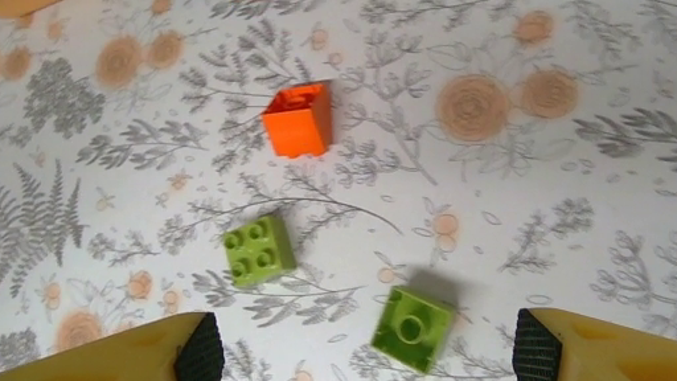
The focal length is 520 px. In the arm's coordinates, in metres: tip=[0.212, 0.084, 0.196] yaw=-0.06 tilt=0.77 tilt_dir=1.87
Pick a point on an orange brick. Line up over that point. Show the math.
Orange brick: pixel (299, 119)
Going straight down, the gripper lands at: (484, 299)
Error right in the picture ≈ -0.089 m
Error up in the picture ≈ 0.098 m
Picture right, in the arm's axes = (cos(yaw), sin(yaw)) = (cos(-0.06), sin(-0.06)) = (0.998, -0.060)
Picture up, in the arm's axes = (-sin(yaw), cos(yaw)) = (0.060, 0.998)
Move = error right * picture right + error up * picture up = -0.089 * (0.998, -0.060) + 0.098 * (0.060, 0.998) = (-0.083, 0.103) m
Target = tip + move = (0.212, 0.084) + (-0.083, 0.103) = (0.129, 0.187) m
Distance to move = sqrt((-0.083)^2 + 0.103^2) = 0.132 m
Lined up already (within 0.02 m)? 0.132 >= 0.02, so no
